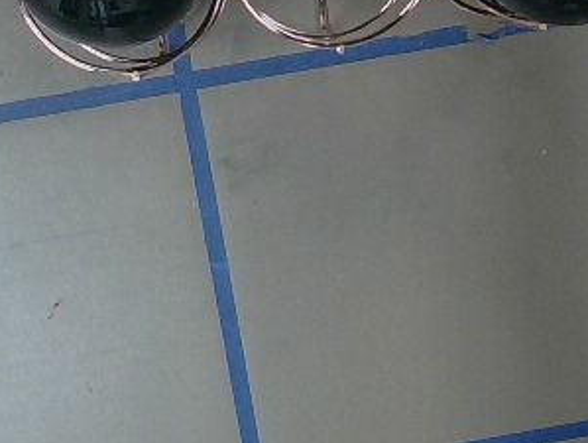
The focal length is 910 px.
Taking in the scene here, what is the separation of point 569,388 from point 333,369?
138 mm

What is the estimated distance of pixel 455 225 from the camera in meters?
0.506

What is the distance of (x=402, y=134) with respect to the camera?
0.493 meters

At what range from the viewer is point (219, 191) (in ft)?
1.632

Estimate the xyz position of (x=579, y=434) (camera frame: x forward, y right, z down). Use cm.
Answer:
(54.0, 16.7, 12.4)

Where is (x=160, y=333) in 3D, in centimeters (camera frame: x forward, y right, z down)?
(51.6, -7.5, 6.2)

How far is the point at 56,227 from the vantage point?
499 mm

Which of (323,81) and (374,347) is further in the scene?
(374,347)

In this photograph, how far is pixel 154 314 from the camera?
1.684ft

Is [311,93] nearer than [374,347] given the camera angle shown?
Yes

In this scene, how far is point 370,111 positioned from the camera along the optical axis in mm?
489

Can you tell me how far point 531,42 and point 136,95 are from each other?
21.4 centimetres

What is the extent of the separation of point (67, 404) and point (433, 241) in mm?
226

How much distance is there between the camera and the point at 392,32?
1.573 feet

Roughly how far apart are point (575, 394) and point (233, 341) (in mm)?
201

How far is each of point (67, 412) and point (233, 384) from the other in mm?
95

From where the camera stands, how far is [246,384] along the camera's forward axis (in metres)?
0.525

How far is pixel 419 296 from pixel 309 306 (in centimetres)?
6.2

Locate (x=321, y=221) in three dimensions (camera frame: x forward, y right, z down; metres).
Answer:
(0.503, 0.015, 0.000)

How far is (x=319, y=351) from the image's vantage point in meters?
0.522
